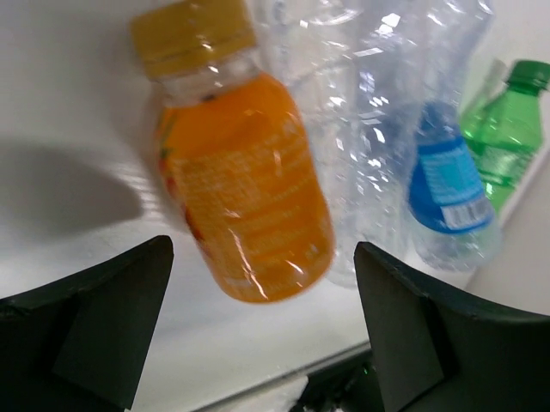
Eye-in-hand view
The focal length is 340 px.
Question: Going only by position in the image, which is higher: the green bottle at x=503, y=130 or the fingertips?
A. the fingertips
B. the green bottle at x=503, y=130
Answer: B. the green bottle at x=503, y=130

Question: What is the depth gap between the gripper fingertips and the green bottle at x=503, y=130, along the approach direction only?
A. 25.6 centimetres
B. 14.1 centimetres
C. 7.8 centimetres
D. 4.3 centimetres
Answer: B. 14.1 centimetres

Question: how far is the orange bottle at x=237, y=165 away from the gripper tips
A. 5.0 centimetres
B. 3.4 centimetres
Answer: A. 5.0 centimetres

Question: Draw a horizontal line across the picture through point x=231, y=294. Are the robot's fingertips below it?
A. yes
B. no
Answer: B. no

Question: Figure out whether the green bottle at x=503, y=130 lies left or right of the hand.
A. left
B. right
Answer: B. right

